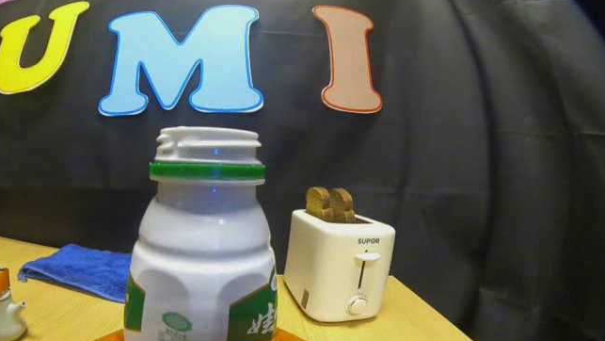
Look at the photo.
measured depth of the toaster @ (341, 265) (cm): 39.5
depth margin pixel (17, 60) over pixel (359, 328) (cm): 8.2
estimated depth of pixel (18, 231) (cm): 49.0
pixel (25, 36) vs pixel (251, 300) closest: pixel (251, 300)
further back: pixel (77, 277) or pixel (240, 69): pixel (240, 69)
